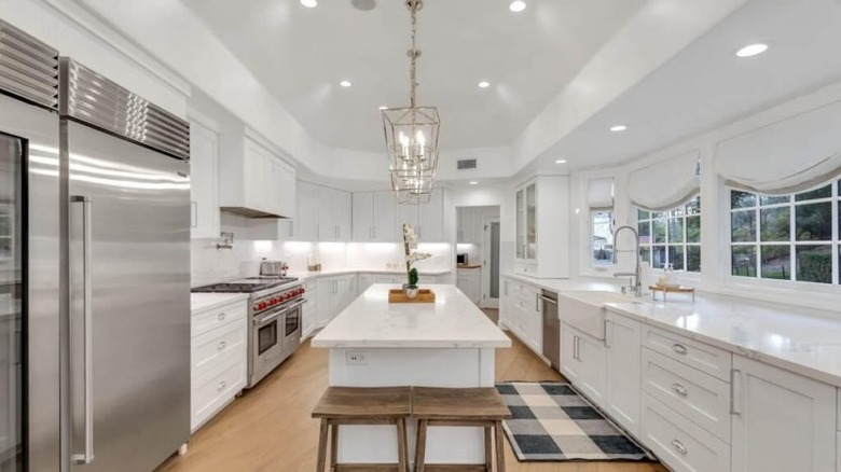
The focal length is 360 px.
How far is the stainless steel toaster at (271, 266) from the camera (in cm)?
454.5
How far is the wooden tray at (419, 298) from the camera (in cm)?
288.1
